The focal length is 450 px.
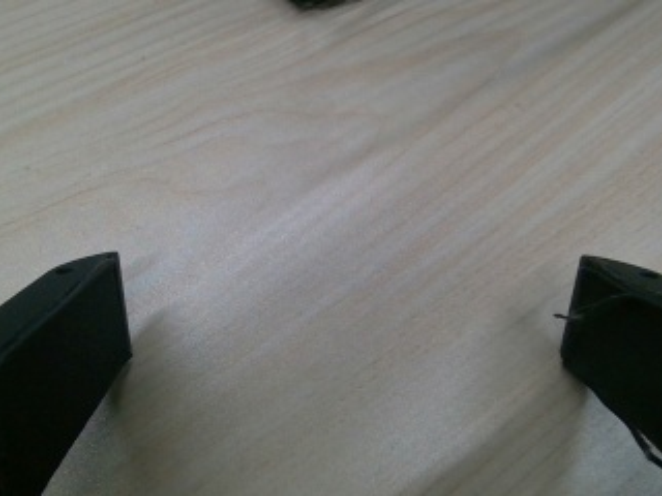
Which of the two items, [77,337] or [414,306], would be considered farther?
[414,306]

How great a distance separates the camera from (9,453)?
0.174 ft

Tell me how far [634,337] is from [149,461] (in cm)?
9.1

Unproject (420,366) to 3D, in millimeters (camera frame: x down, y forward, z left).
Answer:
(26, 99, -19)

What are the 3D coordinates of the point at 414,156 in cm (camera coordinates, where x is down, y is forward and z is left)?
(-2.5, 12.4, -2.3)

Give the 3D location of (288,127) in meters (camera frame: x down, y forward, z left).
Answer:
(-0.034, 0.126, 0.012)

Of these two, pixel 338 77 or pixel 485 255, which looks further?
pixel 338 77

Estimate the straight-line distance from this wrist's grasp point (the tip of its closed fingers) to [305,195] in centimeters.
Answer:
2.3

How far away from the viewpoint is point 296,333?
0.101m

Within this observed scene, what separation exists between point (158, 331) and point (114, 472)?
29 millimetres

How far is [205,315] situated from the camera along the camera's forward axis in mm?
101

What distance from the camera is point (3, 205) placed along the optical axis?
11.1cm

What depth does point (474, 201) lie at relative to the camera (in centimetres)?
11.8

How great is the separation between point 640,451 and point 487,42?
0.387ft

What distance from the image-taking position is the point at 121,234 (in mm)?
109

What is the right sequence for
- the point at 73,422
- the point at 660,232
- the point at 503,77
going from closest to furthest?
the point at 73,422
the point at 660,232
the point at 503,77

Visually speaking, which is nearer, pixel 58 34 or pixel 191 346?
pixel 191 346

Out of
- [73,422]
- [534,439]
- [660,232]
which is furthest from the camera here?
[660,232]

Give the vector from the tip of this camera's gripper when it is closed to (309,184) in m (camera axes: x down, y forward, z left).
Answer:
(-0.024, 0.004, 0.009)

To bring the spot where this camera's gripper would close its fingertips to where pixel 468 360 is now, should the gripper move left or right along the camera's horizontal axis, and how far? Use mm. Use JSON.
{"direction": "right", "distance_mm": 27}

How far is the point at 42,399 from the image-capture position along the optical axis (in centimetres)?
5.9

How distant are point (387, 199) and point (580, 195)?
0.051 meters

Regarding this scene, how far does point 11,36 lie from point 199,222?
0.316ft

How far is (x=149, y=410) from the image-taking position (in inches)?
3.61

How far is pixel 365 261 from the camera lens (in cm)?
10.9

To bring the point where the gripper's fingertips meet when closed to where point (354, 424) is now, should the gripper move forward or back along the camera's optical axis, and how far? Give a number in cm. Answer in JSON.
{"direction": "back", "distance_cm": 2.1}
